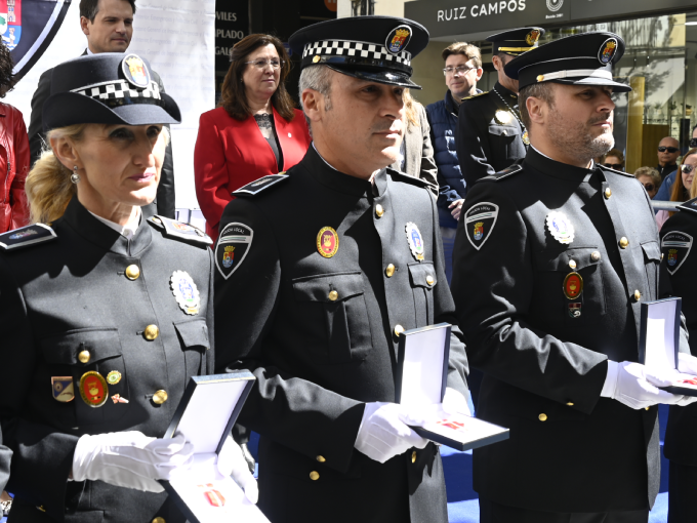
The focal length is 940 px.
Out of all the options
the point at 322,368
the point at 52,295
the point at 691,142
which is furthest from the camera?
the point at 691,142

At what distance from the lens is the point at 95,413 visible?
196cm

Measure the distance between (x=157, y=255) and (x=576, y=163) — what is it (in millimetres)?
1487

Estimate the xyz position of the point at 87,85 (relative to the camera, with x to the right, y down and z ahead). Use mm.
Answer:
(-583, -394, 2056)

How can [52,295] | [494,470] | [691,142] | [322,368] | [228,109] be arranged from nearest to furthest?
[52,295]
[322,368]
[494,470]
[228,109]
[691,142]

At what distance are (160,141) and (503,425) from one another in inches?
57.5

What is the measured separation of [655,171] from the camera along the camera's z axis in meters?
9.19

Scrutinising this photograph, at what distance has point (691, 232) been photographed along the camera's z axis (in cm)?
343

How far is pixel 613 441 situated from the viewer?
9.59ft

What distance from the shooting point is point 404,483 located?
2.41 meters

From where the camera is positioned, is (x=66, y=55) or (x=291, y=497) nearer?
(x=291, y=497)

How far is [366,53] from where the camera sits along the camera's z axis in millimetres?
2433

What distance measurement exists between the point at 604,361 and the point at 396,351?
0.67 m

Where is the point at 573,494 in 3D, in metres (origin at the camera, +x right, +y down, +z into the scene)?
(0.67, 0.69, 2.88)

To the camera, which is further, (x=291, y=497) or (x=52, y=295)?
(x=291, y=497)

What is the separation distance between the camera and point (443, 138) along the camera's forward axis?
6358mm

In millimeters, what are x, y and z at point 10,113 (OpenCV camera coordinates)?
(-1499, -659, 4057)

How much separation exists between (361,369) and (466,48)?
14.6 feet

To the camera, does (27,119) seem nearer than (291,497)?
No

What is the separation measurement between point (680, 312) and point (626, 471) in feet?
1.66

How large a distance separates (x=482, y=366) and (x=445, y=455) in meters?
2.49

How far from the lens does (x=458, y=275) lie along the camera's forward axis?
9.64 ft

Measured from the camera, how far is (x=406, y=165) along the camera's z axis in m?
5.41
